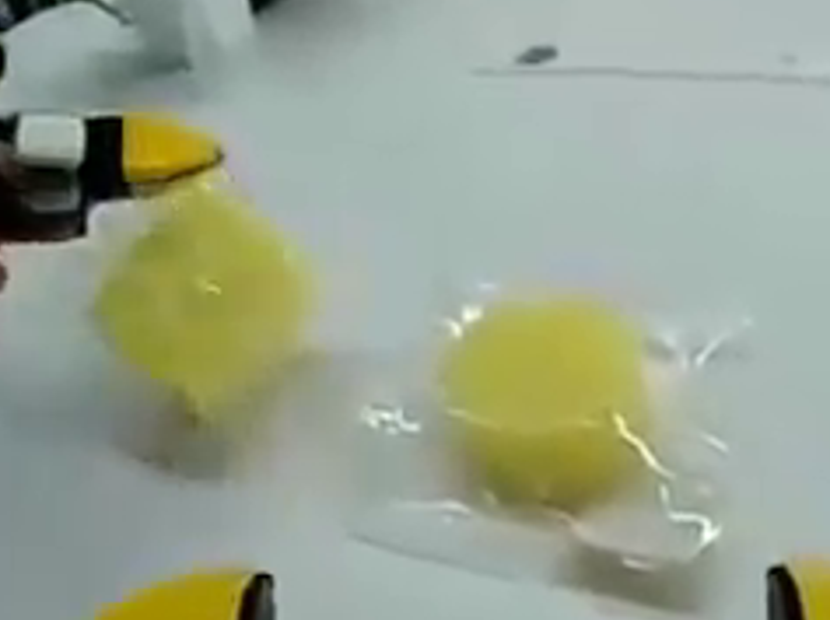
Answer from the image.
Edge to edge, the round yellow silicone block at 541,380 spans 7.1 cm.
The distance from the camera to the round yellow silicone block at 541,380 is 26.9 cm.
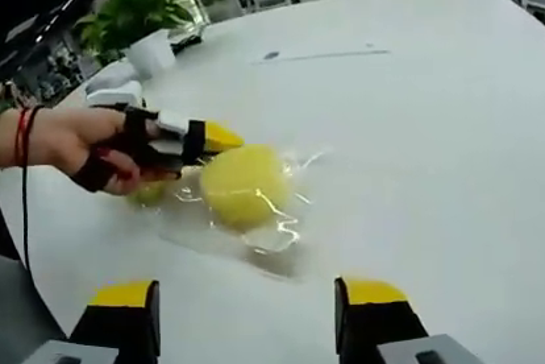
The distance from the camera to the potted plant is 69.6 cm.
